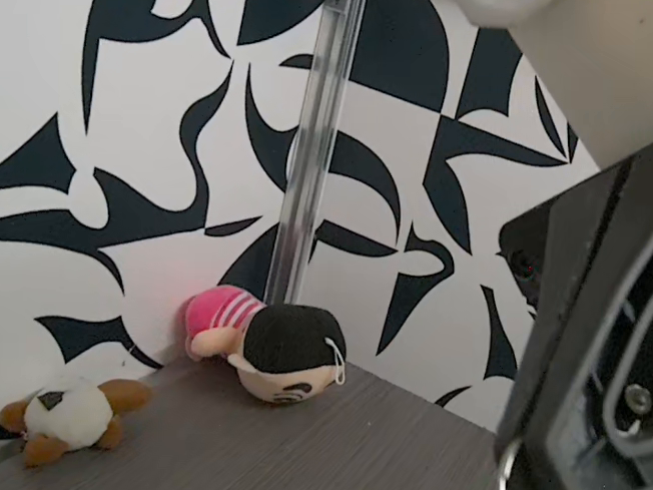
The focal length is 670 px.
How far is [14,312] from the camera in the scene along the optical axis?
0.587 m

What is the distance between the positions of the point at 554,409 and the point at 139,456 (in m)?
0.553

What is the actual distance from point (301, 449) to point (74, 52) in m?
0.375

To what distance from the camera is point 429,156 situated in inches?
31.53

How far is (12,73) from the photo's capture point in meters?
0.516

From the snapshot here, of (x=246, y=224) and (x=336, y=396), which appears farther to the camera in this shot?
(x=246, y=224)

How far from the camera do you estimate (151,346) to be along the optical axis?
2.440 ft

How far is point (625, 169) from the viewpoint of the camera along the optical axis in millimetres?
141

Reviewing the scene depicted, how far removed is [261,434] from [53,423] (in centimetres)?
17.9

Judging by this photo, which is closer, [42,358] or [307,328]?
[42,358]

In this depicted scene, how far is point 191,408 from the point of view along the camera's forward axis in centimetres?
67.6

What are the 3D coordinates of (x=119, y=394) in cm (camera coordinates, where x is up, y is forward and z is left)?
(-12.0, 62.1, 17.2)

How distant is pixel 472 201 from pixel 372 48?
213 millimetres

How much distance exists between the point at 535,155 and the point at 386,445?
339 millimetres

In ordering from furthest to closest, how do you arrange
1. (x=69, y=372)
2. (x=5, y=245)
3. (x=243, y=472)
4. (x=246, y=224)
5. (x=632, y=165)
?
(x=246, y=224)
(x=69, y=372)
(x=243, y=472)
(x=5, y=245)
(x=632, y=165)

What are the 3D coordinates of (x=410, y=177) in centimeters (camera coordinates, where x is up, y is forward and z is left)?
(7.8, 81.8, -11.0)

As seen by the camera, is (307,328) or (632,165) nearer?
(632,165)

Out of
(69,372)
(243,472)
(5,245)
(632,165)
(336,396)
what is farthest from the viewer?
(336,396)

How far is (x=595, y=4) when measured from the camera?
14.5 centimetres

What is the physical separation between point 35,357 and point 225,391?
0.594ft

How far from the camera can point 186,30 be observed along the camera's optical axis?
25.22 inches

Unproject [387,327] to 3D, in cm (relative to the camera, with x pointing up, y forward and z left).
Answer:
(-9.8, 86.7, -8.6)

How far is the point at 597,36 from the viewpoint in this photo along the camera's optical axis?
0.149 m
